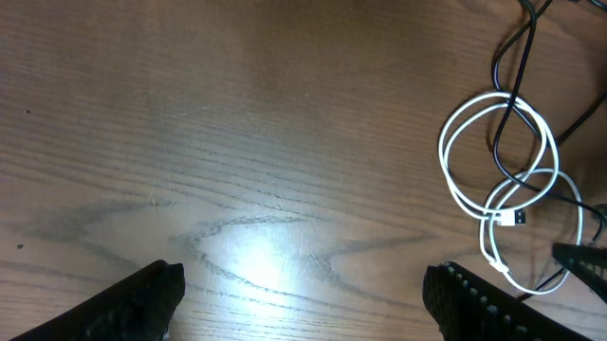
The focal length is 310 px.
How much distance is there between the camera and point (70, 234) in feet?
0.771

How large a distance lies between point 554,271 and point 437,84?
0.230m

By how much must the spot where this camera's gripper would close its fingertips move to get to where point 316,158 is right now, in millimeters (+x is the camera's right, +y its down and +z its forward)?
(9, -43, 147)

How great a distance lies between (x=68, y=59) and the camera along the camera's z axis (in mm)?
203

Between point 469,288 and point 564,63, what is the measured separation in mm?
264

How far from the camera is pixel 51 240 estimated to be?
0.768 feet

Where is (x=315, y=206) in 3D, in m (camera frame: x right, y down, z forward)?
(0.008, 0.030, 0.253)

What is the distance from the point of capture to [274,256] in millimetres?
261

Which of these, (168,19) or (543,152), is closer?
(168,19)

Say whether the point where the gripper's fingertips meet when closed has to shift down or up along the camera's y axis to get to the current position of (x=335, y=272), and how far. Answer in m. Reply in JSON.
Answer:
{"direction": "down", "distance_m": 0.056}

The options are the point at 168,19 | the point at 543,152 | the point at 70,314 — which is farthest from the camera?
the point at 543,152

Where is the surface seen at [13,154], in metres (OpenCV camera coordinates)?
(-0.206, -0.011, 0.215)

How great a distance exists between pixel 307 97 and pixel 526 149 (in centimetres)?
19.5

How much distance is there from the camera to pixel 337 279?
275mm

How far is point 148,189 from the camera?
0.764 feet

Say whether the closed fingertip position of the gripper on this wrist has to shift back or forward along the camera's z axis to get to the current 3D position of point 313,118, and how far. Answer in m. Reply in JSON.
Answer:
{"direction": "forward", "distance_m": 0.138}

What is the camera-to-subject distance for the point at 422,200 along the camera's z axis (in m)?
0.263

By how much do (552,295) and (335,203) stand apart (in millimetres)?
254

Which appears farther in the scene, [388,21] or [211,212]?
[211,212]

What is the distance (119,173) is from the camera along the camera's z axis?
0.227 m

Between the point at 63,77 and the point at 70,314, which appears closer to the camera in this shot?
the point at 70,314

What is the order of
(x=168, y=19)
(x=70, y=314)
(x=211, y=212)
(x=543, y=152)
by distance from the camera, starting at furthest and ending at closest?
1. (x=543, y=152)
2. (x=211, y=212)
3. (x=168, y=19)
4. (x=70, y=314)

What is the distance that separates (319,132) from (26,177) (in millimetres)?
215

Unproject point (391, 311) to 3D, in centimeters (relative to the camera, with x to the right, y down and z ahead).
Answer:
(8.1, 13.3, 29.1)

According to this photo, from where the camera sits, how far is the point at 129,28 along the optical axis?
0.664ft

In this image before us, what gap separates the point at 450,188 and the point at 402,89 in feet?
0.306

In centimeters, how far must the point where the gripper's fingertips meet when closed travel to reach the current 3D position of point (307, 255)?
17.3
